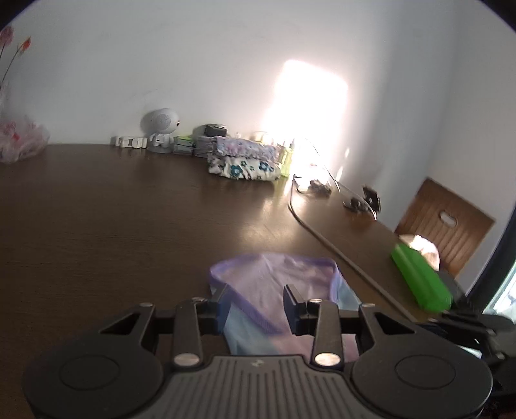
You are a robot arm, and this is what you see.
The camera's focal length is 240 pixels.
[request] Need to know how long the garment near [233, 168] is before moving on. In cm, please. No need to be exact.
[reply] Somewhere around 18 cm.
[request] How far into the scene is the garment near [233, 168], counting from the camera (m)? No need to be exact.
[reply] The camera is 0.55 m from the garment near [233, 168].
